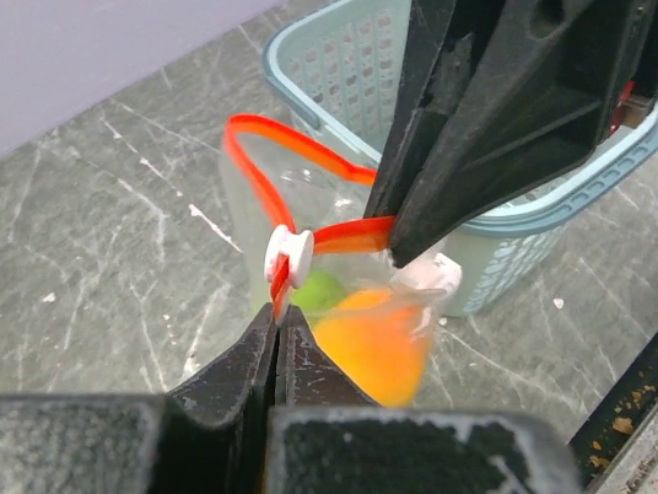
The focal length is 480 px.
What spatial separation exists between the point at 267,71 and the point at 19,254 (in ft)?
1.168

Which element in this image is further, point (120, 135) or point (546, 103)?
point (120, 135)

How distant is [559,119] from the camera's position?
15.2 centimetres

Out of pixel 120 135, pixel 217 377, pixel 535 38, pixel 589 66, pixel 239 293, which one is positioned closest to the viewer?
pixel 217 377

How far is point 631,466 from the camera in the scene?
36.0cm

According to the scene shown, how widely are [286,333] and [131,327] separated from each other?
1.282 feet

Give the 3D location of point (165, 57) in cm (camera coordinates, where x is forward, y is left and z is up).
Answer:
(72.3, 25.0, 28.9)

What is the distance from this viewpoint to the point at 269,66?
1.319 feet

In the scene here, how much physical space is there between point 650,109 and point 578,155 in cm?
2.4

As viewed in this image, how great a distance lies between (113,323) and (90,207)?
0.173 m

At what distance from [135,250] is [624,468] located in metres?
0.483

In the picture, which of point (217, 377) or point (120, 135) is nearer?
point (217, 377)

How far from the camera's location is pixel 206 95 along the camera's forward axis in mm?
671

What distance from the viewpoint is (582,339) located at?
1.384 ft

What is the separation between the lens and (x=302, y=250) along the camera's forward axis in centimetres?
12.5

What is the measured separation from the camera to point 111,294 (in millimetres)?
481

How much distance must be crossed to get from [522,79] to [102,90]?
2.280ft

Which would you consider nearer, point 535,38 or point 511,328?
point 535,38

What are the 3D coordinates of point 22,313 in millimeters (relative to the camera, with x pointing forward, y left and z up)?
(474, 315, -69)

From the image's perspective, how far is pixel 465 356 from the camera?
41.9 cm

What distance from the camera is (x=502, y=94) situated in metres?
0.131

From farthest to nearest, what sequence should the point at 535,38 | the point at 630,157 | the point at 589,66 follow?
the point at 630,157 → the point at 589,66 → the point at 535,38

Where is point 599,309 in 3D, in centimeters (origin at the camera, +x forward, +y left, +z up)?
(43.8, -24.1, -5.6)
